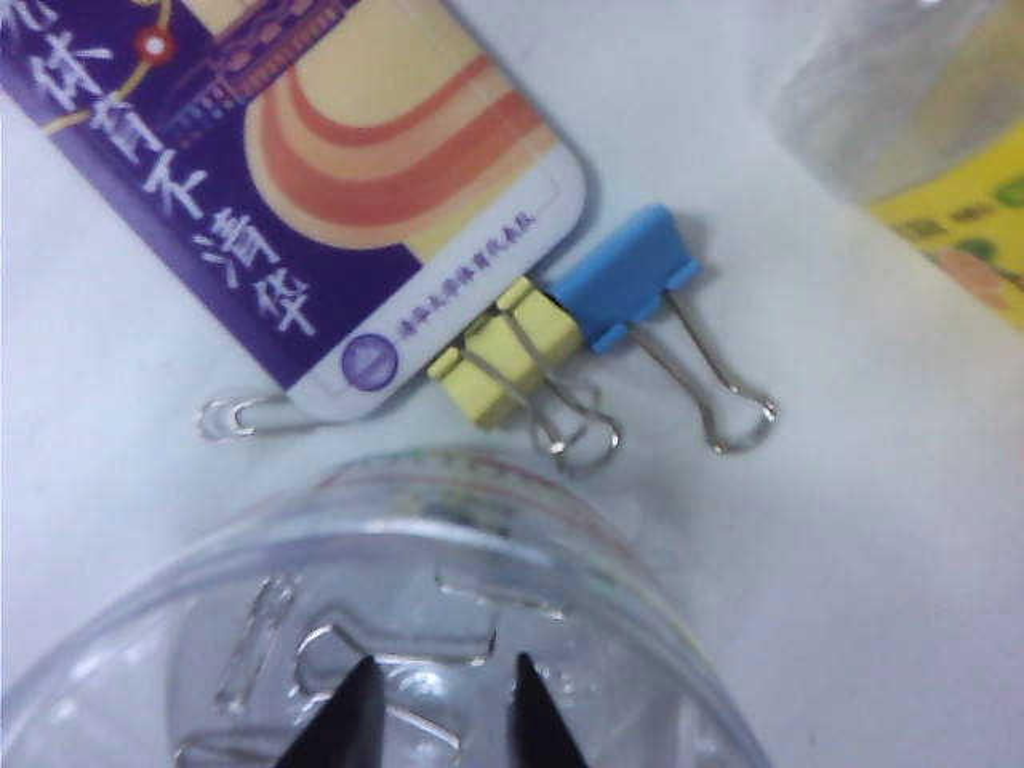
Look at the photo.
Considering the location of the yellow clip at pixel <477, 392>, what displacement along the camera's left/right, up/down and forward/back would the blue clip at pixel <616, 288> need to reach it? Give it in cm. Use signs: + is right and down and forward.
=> (-2.6, 1.9, -0.1)
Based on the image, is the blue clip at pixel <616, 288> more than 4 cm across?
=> no
